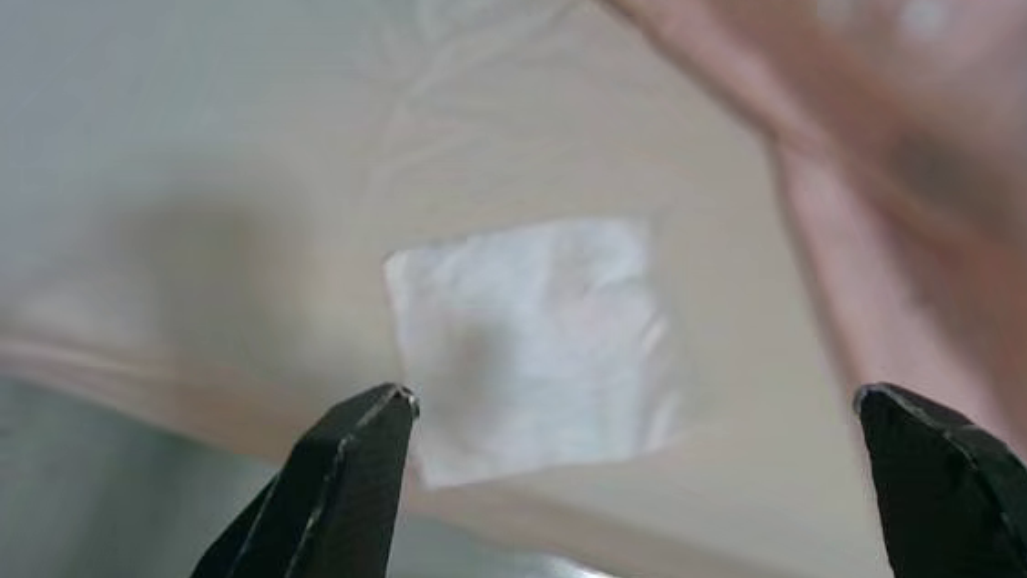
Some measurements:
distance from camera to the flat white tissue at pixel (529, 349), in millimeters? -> approx. 277 mm
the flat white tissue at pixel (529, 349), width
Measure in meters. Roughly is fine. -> approx. 0.10 m
